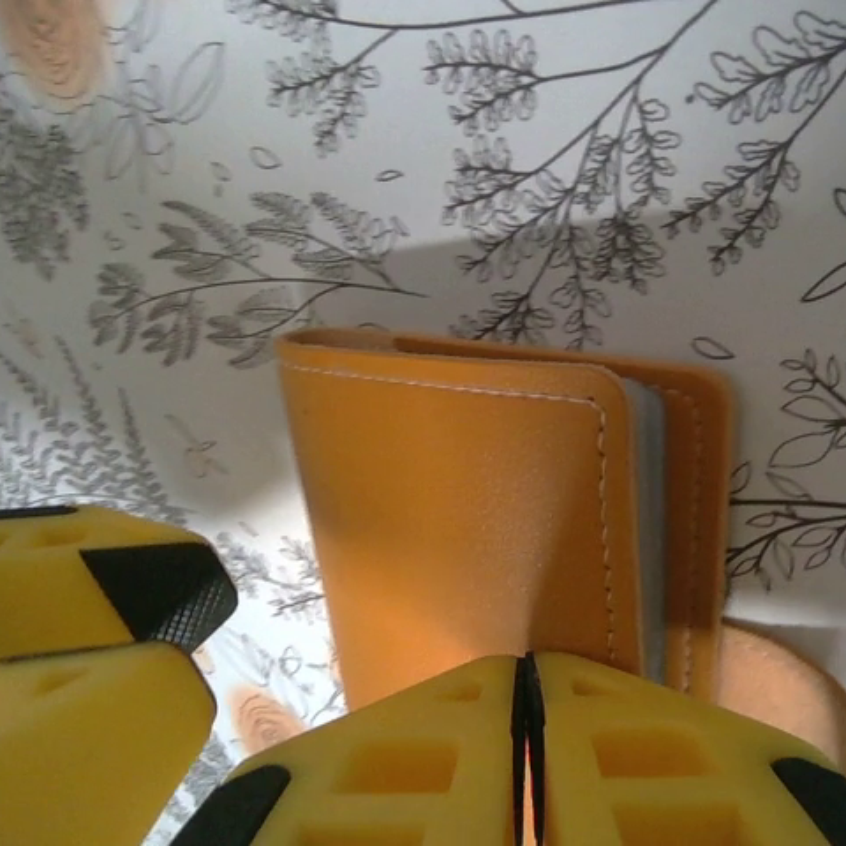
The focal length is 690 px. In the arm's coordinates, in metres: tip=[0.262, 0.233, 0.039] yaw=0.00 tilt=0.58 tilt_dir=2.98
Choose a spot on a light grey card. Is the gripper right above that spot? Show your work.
Light grey card: pixel (647, 529)
Where the gripper would land: (614, 587)
Gap right in the image: about 0.011 m
Gap up in the image: about 0.021 m
Image right, in the arm's axes = (cos(yaw), sin(yaw)) = (cos(0.00), sin(0.00)) = (1.000, 0.000)
Image up, in the arm's axes = (-sin(yaw), cos(yaw)) = (0.000, 1.000)
Move = gap right * image right + gap up * image up = 0.011 * (1.000, 0.000) + 0.021 * (0.000, 1.000) = (0.011, 0.021) m
Target = tip + move = (0.262, 0.233) + (0.011, 0.021) = (0.273, 0.254) m
Length of the move = sqrt(0.011^2 + 0.021^2) = 0.024 m
Lined up (within 0.02 m)? 0.024 >= 0.02, so no
